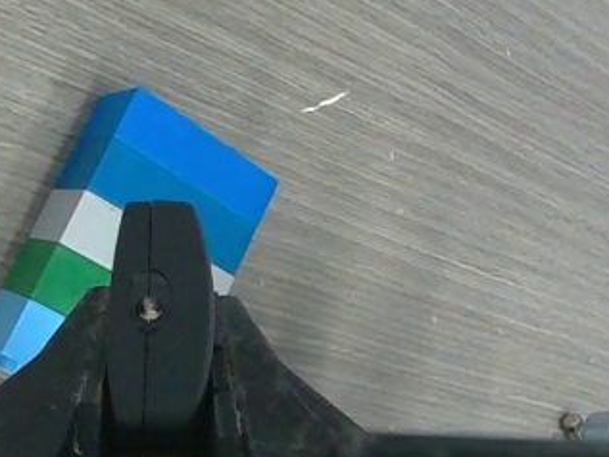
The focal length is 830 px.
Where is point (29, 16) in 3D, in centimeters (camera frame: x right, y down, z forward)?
(-9.5, -7.3, 27.4)

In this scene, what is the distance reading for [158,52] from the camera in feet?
1.00

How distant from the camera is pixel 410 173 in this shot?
1.249 ft

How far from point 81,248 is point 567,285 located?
27.9 cm

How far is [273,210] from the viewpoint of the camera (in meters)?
0.34

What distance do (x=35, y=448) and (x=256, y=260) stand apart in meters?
0.26

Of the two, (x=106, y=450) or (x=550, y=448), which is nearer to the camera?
(x=550, y=448)

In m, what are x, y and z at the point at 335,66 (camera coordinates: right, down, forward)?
(0.011, -0.068, 0.354)

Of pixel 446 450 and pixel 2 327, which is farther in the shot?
pixel 2 327

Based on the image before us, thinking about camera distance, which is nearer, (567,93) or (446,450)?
(446,450)

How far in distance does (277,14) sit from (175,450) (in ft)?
0.86

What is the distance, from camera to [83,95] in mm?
287

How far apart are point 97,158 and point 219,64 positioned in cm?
7.9

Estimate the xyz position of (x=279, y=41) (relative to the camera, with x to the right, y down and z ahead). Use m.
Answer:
(-0.011, -0.076, 0.336)

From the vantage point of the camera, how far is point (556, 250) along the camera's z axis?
44.1cm

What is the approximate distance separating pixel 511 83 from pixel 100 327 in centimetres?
33.4

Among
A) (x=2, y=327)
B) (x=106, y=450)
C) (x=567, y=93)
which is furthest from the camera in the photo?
(x=567, y=93)

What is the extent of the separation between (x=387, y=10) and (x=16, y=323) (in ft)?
0.70

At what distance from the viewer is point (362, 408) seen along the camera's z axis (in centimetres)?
37.0

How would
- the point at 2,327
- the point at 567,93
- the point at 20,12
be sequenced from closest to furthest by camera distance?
the point at 2,327 → the point at 20,12 → the point at 567,93

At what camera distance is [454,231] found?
0.40 m

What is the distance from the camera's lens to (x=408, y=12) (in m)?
0.38

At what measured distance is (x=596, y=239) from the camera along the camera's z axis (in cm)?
46.0
